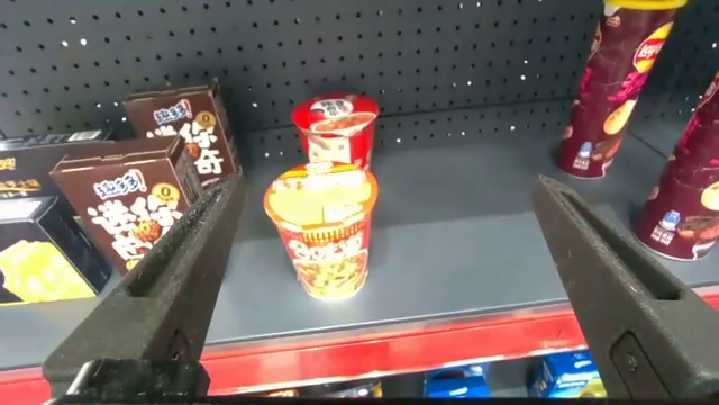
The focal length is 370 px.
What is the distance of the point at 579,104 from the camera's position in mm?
426

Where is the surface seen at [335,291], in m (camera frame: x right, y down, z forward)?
(-0.022, 0.077, 0.336)

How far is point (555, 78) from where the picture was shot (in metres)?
0.51

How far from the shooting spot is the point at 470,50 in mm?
468

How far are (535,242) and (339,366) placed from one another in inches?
9.31

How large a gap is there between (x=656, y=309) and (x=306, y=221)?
224 mm

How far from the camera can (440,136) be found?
21.21 inches

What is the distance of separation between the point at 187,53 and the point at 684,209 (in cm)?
53.8

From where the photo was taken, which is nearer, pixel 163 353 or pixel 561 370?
pixel 163 353

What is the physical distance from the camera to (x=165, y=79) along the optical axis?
444 mm

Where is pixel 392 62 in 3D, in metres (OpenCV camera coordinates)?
(0.042, -0.183, 0.466)

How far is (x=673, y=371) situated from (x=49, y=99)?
0.60 meters

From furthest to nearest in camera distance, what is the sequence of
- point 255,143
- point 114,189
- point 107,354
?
point 255,143 → point 114,189 → point 107,354

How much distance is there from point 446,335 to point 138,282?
29.0 centimetres

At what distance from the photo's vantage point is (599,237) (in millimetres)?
94

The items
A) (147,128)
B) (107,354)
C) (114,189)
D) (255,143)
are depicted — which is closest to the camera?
(107,354)

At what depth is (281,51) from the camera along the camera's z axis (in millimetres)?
442

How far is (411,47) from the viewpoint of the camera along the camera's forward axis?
458mm

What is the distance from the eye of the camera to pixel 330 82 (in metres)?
0.47

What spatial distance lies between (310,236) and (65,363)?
214 mm

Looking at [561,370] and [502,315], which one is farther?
[561,370]

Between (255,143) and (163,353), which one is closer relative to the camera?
(163,353)

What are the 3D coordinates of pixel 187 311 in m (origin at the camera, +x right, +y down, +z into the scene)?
(-0.038, 0.023, 0.082)
